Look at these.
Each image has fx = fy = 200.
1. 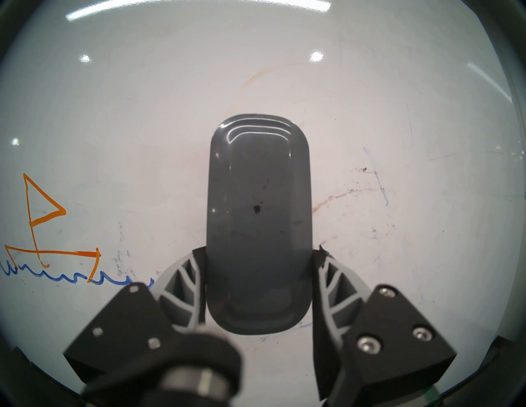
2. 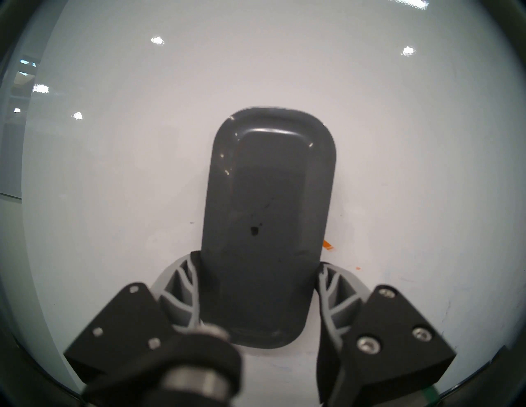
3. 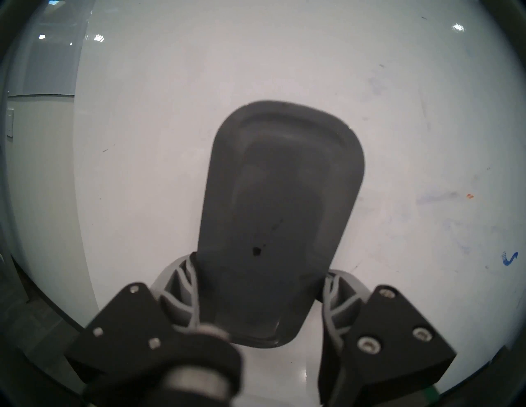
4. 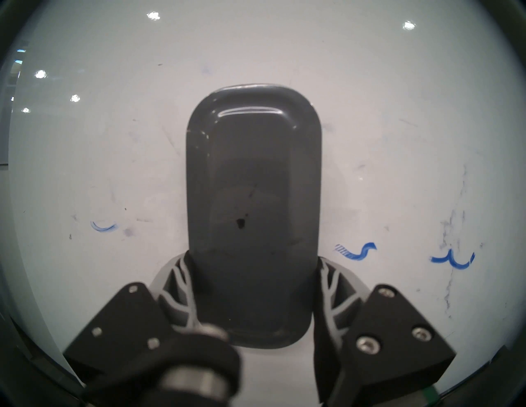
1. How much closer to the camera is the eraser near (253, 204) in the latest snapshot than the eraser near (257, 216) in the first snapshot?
2.2 centimeters
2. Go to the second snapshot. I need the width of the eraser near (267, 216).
6.0 centimeters
